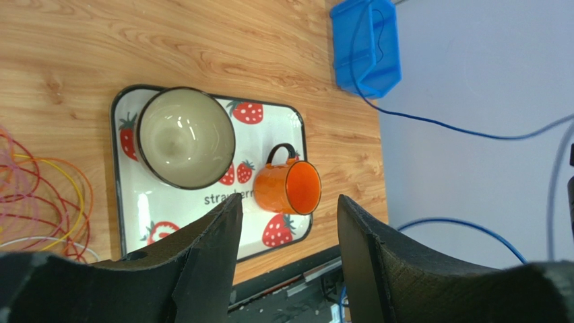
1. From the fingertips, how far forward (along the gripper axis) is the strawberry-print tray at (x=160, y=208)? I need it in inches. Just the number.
4.8
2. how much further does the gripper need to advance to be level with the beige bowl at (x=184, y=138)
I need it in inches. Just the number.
8.2
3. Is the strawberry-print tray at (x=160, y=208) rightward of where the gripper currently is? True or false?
False
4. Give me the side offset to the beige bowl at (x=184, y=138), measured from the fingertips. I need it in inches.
left by 6.0
